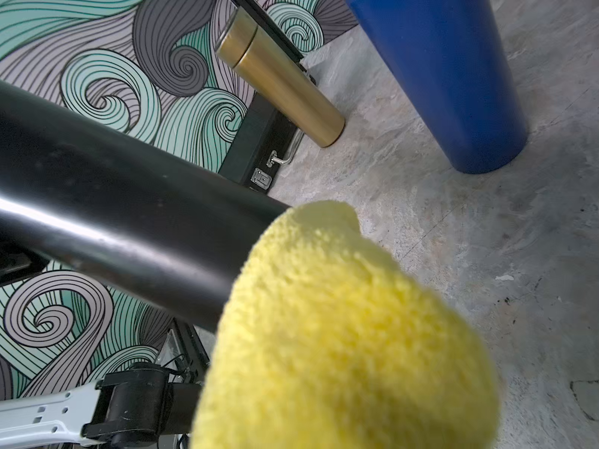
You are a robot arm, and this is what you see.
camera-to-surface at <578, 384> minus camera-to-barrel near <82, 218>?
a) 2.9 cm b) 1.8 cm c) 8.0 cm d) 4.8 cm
c

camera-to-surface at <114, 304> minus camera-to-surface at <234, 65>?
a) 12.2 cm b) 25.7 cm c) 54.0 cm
b

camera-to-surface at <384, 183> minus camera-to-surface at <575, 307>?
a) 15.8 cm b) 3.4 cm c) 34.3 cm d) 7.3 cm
a

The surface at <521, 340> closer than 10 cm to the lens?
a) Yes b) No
b

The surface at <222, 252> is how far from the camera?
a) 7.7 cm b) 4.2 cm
a

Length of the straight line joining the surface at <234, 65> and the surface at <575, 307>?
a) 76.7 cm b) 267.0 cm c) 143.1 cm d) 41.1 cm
d

